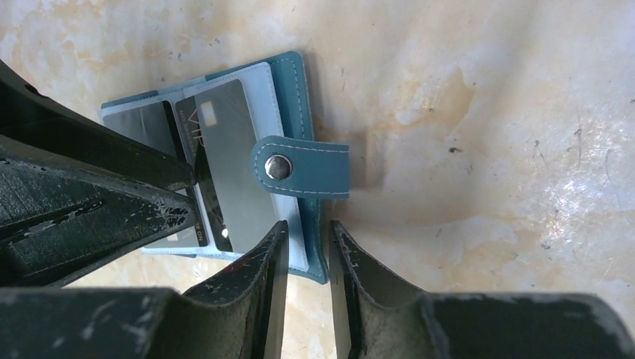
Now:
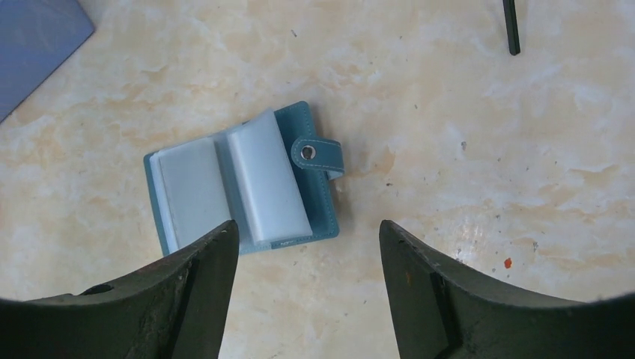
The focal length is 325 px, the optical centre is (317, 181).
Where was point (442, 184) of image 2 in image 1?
[579, 159]
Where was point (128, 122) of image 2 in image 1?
[80, 37]
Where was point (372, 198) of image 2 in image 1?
[418, 174]
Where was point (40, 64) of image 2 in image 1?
out of view
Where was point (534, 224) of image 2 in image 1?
out of view
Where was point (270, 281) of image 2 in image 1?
hidden
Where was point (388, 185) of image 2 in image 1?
[452, 150]
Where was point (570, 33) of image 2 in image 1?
out of view
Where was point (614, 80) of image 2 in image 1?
out of view
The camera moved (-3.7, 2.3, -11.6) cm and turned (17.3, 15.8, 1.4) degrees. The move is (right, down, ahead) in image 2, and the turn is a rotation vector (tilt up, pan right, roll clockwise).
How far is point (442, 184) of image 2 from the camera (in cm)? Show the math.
Match in image 1: (579, 159)
Lens distortion: small
Corrected for the turn = (579, 159) rotated by (-17.3, -15.8, -1.4) degrees = (459, 250)
Disparity in y = 250 - 184 = 66 px
Pixels from centre = 250 - 181 = 69 px
Depth = (focal length * move down - pixels from centre * move ahead) / disparity = (325 * 2.3 - 69 * (-11.6)) / 66 = (747.5 - (-800.4)) / 66 = 1547.9 / 66 = 23.5 cm
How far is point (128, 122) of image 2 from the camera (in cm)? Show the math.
Match in image 1: (80, 37)
Lens distortion: small
Corrected for the turn = (80, 37) rotated by (-17.3, -15.8, -1.4) degrees = (-64, 128)
Disparity in x = -64 - 128 = -192 px
Pixels from centre = -64 - 317 = -381 px
Depth = (focal length * move right - pixels from centre * move ahead) / disparity = (325 * (-3.7) - (-381) * (-11.6)) / (-192) = (-1202.5 - 4419.6) / (-192) = -5622.1 / (-192) = 29.3 cm
